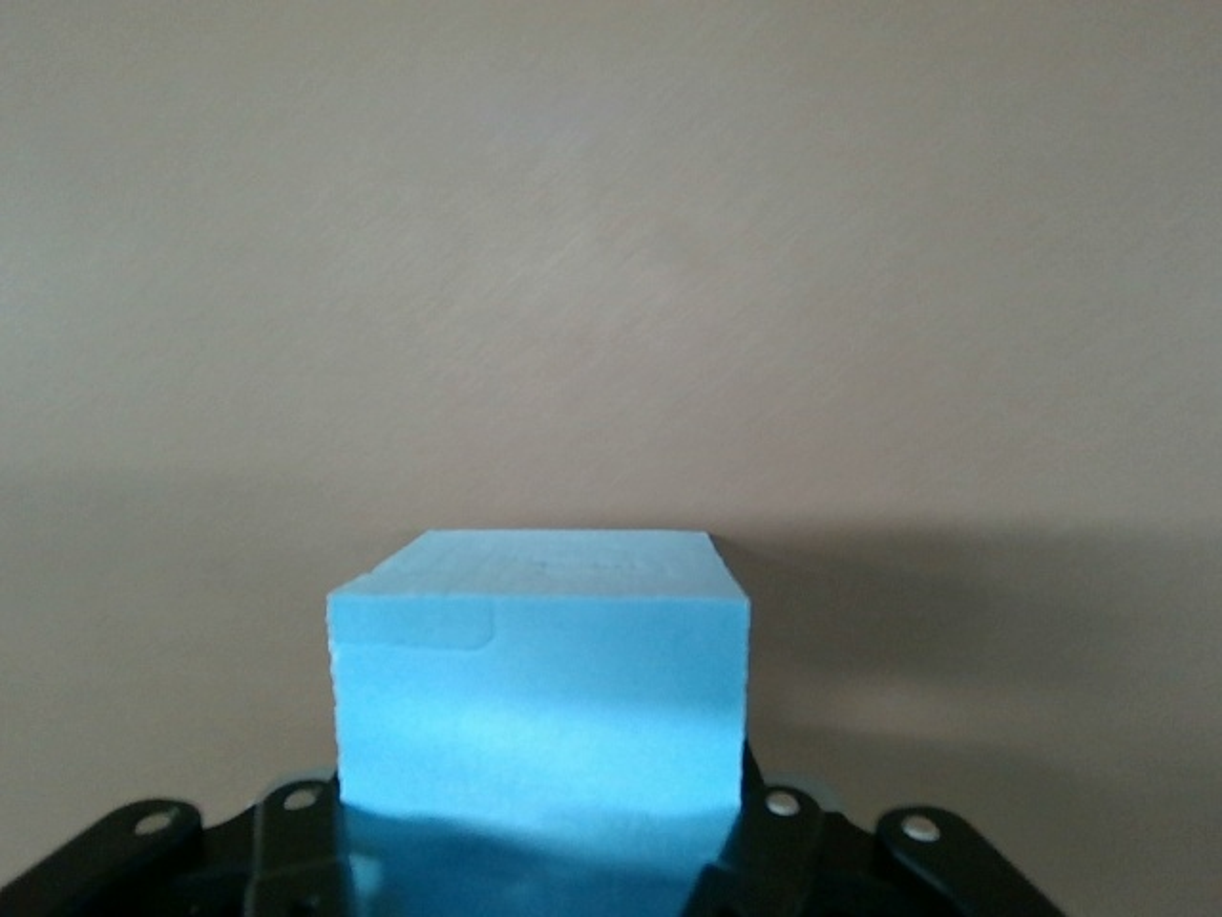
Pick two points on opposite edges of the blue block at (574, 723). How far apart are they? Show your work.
Real size ≈ 6.0 cm
Endpoints: (337, 723), (743, 723)
Apparent size = 743 − 337 = 406 px
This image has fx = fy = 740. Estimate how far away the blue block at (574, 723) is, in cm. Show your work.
Depth = focal length × real size ÷ apparent size = 740 × 6.0 ÷ 406 = 10.9 cm
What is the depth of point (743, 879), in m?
0.09
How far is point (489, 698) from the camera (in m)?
0.11
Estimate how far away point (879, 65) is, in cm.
15.4
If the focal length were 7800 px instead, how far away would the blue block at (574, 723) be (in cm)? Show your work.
Depth = focal length × real size ÷ apparent size = 7800 × 6.0 ÷ 406 = 115.3 cm
